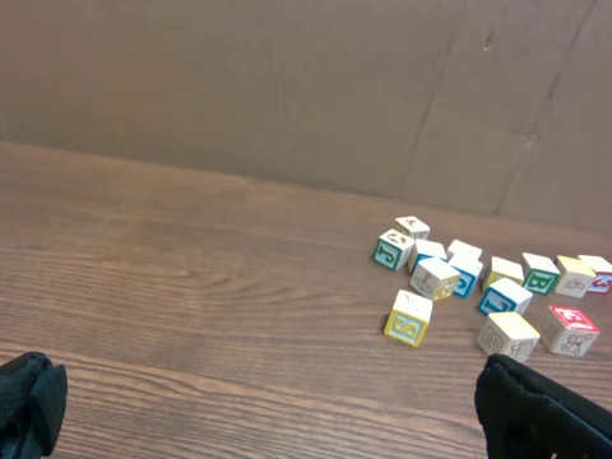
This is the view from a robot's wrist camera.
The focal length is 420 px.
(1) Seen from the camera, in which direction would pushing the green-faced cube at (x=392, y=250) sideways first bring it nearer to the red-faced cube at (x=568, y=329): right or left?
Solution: right
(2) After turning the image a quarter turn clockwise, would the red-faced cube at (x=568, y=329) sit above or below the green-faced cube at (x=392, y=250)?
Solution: below
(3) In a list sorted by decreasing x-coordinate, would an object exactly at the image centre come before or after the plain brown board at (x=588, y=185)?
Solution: after
